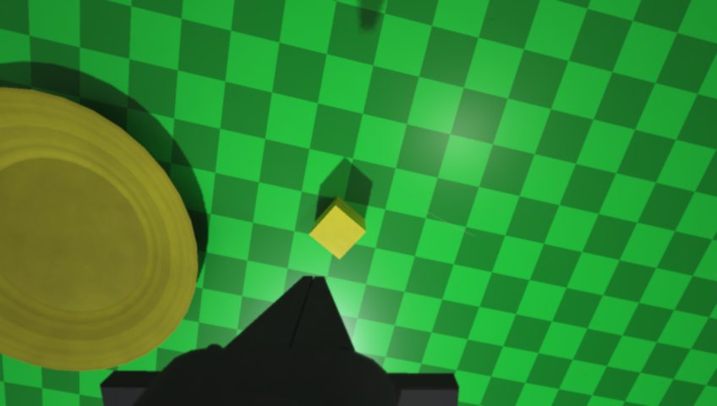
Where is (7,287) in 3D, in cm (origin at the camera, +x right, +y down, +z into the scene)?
(-33.9, 8.1, 29.1)

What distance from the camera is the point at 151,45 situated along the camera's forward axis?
0.245m

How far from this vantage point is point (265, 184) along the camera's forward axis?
27.4cm

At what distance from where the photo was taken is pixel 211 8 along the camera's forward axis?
0.239 metres

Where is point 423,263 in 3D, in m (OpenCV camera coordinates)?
(0.063, 0.059, 0.294)

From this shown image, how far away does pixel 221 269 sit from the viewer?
0.965ft

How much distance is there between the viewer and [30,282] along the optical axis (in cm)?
29.2

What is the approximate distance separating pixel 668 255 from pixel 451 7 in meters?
0.313

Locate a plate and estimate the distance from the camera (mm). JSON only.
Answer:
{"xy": [85, 238], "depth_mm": 281}

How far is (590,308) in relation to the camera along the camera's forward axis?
0.308m

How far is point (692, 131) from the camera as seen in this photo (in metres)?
0.265

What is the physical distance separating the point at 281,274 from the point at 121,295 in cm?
15.9

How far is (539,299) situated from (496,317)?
0.152 ft

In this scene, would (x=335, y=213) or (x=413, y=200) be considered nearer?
(x=335, y=213)

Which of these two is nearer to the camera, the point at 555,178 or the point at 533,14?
the point at 533,14

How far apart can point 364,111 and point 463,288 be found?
19.6 centimetres

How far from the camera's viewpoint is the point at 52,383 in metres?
0.325

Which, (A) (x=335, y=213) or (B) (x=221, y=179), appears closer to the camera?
(A) (x=335, y=213)

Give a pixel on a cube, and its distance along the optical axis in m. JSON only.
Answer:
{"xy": [338, 227], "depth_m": 0.249}
